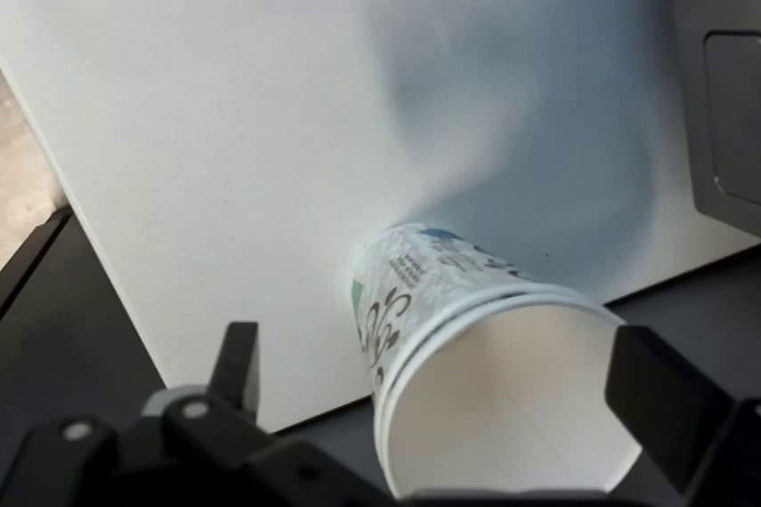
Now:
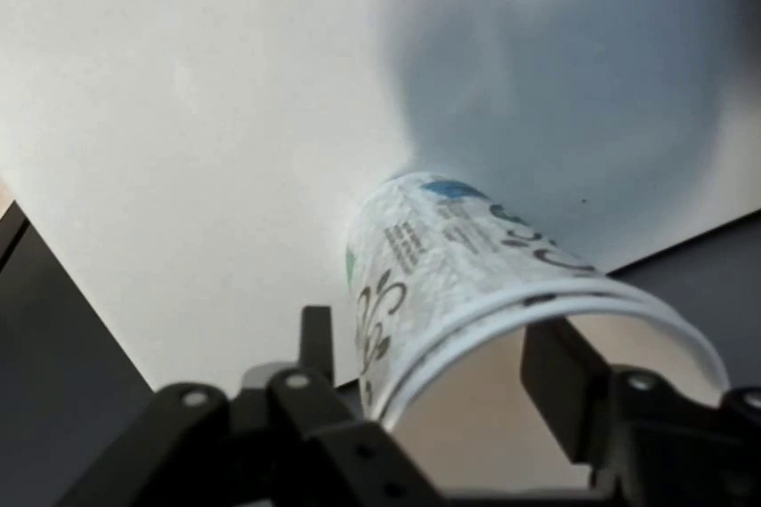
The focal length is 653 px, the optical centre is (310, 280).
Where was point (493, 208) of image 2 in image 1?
[475, 247]
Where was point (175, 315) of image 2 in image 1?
[202, 334]
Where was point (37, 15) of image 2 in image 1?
[122, 78]
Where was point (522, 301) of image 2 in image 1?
[501, 296]
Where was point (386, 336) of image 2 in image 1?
[395, 331]
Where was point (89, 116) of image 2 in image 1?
[152, 160]
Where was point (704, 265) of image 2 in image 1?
[646, 314]
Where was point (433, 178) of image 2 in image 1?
[426, 227]
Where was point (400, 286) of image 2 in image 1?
[406, 296]
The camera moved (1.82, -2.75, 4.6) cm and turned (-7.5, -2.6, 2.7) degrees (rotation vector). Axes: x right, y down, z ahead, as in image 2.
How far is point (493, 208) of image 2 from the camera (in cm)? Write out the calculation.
Same point in image 1: (475, 247)
Lens distortion: small
With the camera's turn undone = (475, 247) rotated by (7.5, 2.6, -2.7) degrees = (506, 151)
Disparity in y = 151 - 208 = -57 px
Pixels from centre = 151 - 280 = -129 px
Depth = (focal length × move down - pixels from centre × move ahead) / disparity = (653 × (-2.75) - (-129) × 4.6) / (-57) = (-1795.75 - (-593.4)) / (-57) = -1202.35 / (-57) = 21.1 cm
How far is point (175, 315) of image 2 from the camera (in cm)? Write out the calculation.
Same point in image 1: (202, 334)
Lens distortion: small
With the camera's turn undone = (202, 334) rotated by (7.5, 2.6, -2.7) degrees = (233, 253)
Disparity in y = 253 - 315 = -62 px
Pixels from centre = 253 - 280 = -27 px
Depth = (focal length × move down - pixels from centre × move ahead) / disparity = (653 × (-2.75) - (-27) × 4.6) / (-62) = (-1795.75 - (-124.2)) / (-62) = -1671.55 / (-62) = 27.0 cm
